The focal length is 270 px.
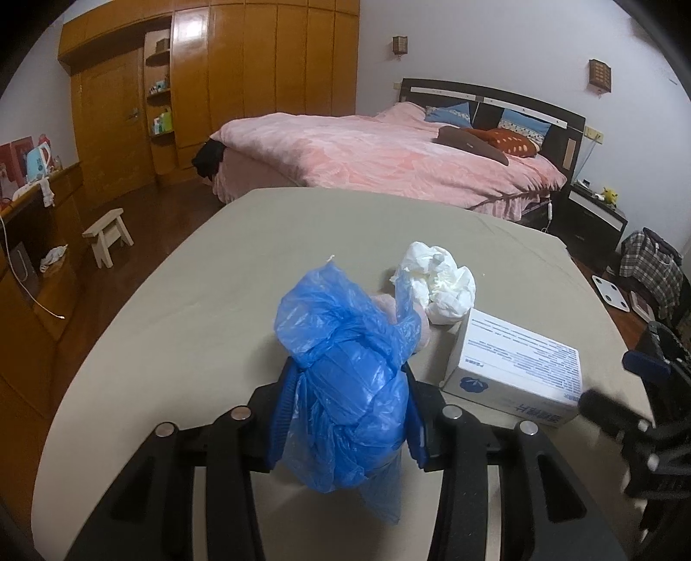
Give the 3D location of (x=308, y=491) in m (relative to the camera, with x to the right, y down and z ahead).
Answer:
(-0.019, 0.103, 0.109)

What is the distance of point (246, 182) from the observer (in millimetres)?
973

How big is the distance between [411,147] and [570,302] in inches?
25.13

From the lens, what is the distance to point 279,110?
242.1cm

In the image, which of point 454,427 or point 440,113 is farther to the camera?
point 440,113

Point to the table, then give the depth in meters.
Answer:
(151,345), 0.171 meters

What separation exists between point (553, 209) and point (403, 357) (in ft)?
6.541

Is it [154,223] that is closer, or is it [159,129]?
[154,223]

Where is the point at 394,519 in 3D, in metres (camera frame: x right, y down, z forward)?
(0.024, 0.112, 0.094)

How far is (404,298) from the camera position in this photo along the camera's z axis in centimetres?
13.1

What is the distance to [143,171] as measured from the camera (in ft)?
7.127

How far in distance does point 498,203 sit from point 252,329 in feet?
3.247

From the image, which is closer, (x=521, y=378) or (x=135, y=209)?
(x=521, y=378)

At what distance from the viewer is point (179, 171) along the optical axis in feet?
7.259

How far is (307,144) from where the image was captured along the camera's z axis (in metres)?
0.565

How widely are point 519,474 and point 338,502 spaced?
0.095 m

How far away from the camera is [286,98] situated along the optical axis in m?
2.365

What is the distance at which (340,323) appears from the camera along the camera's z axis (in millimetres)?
111
